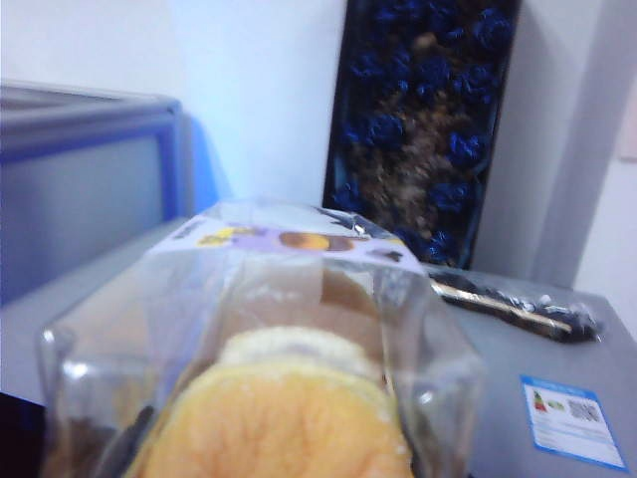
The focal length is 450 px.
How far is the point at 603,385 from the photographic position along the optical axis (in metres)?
0.291

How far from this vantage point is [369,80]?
1.993 feet

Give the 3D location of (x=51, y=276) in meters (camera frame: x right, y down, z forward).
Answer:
(-0.327, 0.046, 0.545)

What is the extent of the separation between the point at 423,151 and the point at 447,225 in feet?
0.342

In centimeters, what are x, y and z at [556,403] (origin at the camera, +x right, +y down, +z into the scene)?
(13.8, 9.9, 27.0)

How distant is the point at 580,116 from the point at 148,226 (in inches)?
25.69

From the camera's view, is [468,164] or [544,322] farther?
[468,164]

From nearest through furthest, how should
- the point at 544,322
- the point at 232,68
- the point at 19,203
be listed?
the point at 544,322 → the point at 19,203 → the point at 232,68

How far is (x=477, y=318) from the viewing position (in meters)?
0.358

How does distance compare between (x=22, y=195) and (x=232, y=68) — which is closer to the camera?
(x=22, y=195)

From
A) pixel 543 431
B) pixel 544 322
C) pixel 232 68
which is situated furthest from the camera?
pixel 232 68

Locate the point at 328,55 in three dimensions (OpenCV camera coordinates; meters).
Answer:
(0.007, -0.281, 0.699)

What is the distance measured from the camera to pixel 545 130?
25.77 inches

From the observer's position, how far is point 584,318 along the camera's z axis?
340mm

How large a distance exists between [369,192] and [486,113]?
17.9cm

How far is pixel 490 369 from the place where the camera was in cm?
29.6

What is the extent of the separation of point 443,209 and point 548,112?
224mm

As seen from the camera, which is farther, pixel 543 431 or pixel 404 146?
pixel 404 146

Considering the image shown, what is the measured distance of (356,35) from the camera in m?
0.604

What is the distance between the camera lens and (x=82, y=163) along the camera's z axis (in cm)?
56.5

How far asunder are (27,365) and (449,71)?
55.1 centimetres

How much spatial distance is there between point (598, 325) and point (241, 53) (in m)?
0.630

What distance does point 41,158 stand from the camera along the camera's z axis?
19.76 inches
